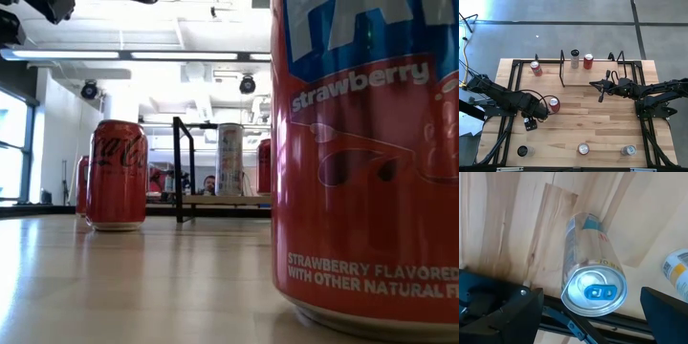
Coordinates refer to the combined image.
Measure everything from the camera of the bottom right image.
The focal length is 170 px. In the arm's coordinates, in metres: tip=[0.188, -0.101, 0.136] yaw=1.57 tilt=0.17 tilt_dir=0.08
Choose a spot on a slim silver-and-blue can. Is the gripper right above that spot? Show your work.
Slim silver-and-blue can: at (585, 244)
Where the gripper would land: (591, 279)
Gap right in the picture ≈ -0.004 m
Gap up in the picture ≈ 0.016 m
Picture right, in the arm's axes = (cos(yaw), sin(yaw)) = (cos(1.57), sin(1.57)) = (0.001, 1.000)
Picture up, in the arm's axes = (-sin(yaw), cos(yaw)) = (-1.000, 0.001)
Move = gap right * picture right + gap up * picture up = -0.004 * (0.001, 1.000) + 0.016 * (-1.000, 0.001) = (-0.016, -0.004) m
Target = tip + move = (0.188, -0.101) + (-0.016, -0.004) = (0.172, -0.105) m
Length of the move = sqrt((-0.016)^2 + (-0.004)^2) = 0.016 m
Lined up (within 0.02 m)? 0.016 < 0.02, so yes
